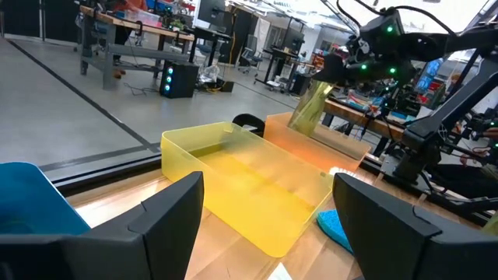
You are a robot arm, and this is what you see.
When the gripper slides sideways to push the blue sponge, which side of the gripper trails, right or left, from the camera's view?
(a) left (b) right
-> (a) left
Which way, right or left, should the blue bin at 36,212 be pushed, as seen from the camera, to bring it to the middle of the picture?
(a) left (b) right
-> (b) right
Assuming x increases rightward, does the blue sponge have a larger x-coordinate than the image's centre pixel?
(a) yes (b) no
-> (a) yes
